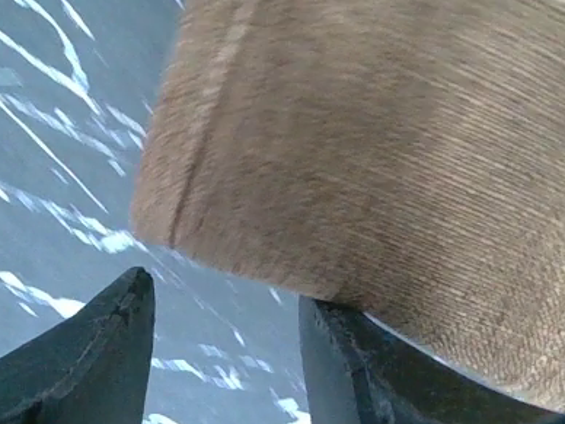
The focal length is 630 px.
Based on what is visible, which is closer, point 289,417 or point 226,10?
point 226,10

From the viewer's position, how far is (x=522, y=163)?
115 millimetres

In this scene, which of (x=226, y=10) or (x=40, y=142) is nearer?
(x=226, y=10)

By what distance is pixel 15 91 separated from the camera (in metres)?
0.13

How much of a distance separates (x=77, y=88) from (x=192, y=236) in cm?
3.9

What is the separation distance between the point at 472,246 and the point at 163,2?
0.07 m

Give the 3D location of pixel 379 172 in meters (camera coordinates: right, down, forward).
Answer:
(0.017, -0.007, 0.117)

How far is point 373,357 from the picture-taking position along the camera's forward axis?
0.300 feet

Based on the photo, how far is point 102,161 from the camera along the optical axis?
13.9cm

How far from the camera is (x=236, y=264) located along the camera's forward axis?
134mm

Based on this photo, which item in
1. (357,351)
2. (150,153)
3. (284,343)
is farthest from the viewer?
(284,343)

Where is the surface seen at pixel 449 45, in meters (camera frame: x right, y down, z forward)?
(0.026, -0.026, 0.102)

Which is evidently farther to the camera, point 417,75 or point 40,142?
point 40,142

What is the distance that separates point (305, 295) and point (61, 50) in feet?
0.23

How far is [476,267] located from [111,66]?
83 millimetres

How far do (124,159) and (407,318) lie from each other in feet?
0.23

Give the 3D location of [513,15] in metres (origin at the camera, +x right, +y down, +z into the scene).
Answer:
(0.035, -0.030, 0.098)

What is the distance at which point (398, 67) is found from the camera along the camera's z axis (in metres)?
0.10

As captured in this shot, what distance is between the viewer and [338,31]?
102mm

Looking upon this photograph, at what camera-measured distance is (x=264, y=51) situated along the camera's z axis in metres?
0.11

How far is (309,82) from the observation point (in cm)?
10.8

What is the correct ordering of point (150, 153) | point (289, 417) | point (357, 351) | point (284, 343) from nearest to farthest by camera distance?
point (357, 351), point (150, 153), point (284, 343), point (289, 417)

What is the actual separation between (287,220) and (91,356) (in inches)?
1.96
